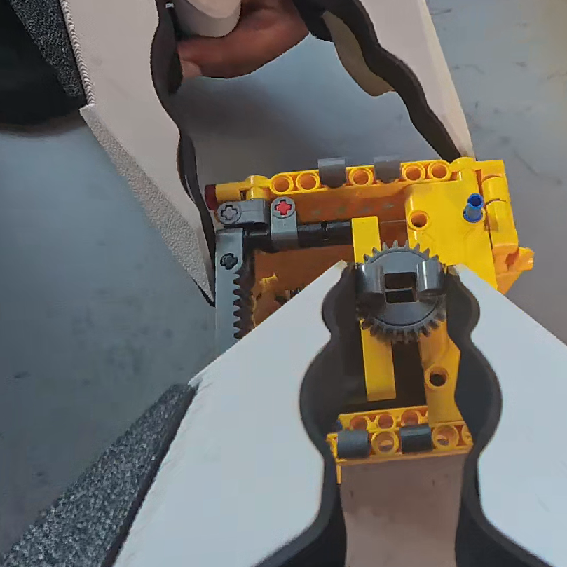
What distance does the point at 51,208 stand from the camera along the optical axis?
0.309 m

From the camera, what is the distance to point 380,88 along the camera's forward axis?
213 millimetres

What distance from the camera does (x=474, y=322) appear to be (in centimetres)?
10.7

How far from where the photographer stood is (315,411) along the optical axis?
3.63 inches

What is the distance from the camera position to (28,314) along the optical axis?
0.954 feet

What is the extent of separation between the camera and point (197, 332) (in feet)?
0.890

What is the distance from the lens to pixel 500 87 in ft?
0.942

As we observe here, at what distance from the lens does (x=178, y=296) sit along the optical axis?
0.918 ft
